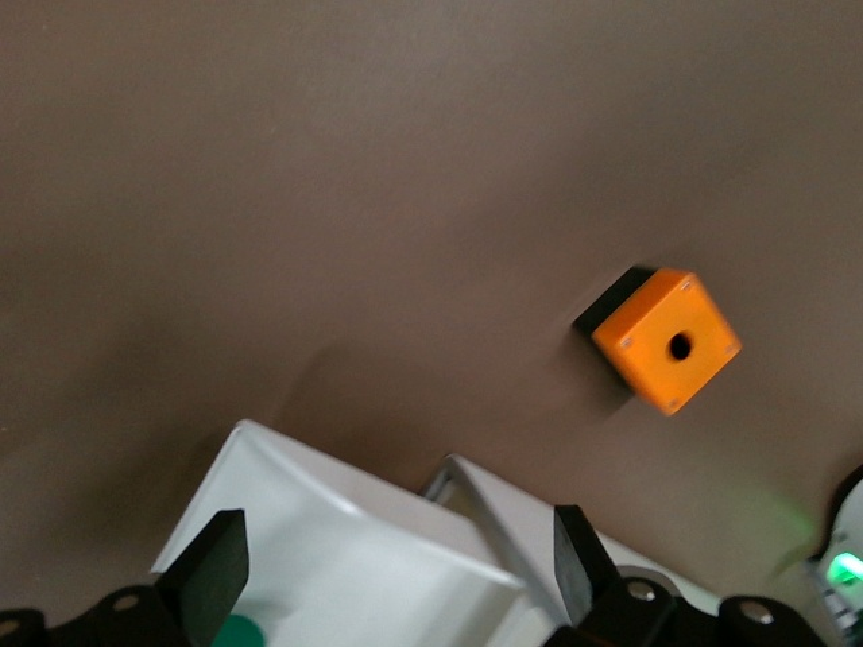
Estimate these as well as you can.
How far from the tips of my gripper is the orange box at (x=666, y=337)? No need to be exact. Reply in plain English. My estimate: 10 inches.
